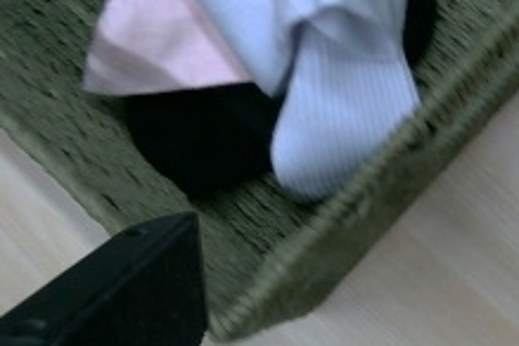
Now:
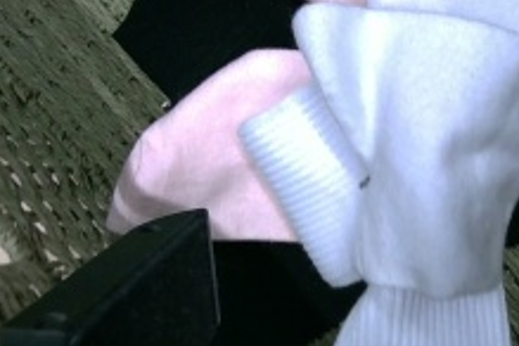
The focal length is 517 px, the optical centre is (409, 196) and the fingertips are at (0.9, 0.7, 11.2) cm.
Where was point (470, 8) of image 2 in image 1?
out of view
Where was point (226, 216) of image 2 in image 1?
[181, 68]
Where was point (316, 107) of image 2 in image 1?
out of view
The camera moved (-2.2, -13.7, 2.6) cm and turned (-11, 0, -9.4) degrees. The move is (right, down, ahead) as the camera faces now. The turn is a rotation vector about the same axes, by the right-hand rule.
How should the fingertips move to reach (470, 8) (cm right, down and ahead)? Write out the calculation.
Same point in image 1: out of view, so can't triangulate
Depth ≈ 16.7 cm
Right of the camera = (x − centre x) × depth ÷ focal length = (470 − 409) × 16.7 ÷ 517 = 2.0 cm
Down from the camera = (y − centre y) × depth ÷ focal length = (8 − 196) × 16.7 ÷ 517 = -6.1 cm
Offset = (right, down, depth) − fingertips = (2.0, -6.1, 16.7) − (0.9, 0.7, 11.2) = (1.1, -6.8, 5.5) cm
Between the fingers? no
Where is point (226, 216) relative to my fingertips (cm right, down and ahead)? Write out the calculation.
Same point in image 1: (181, 68)
Lens distortion: small
With the camera's turn undone = (181, 68) rotated by (11, 0, 9.4) degrees = (198, -83)
Disparity in y = -83 − 216 = -299 px
Pixels from centre = -83 − 196 = -279 px
Depth = (focal length × move down − pixels from centre × move ahead) ÷ disparity = (517 × (-13.7) − (-279) × 2.6) ÷ (-299) = (-7082.9 − (-725.4)) ÷ (-299) = -6357.5 ÷ (-299) = 21.3 cm
Right of the camera = (x − centre x) × depth ÷ focal length = (226 − 409) × 21.3 ÷ 517 = -7.5 cm
Down from the camera = (y − centre y) × depth ÷ focal length = (216 − 196) × 21.3 ÷ 517 = 0.8 cm
Offset = (right, down, depth) − fingertips = (-7.5, 0.8, 21.3) − (0.9, 0.7, 11.2) = (-8.4, 0.1, 10.1) cm
Between the fingers? no
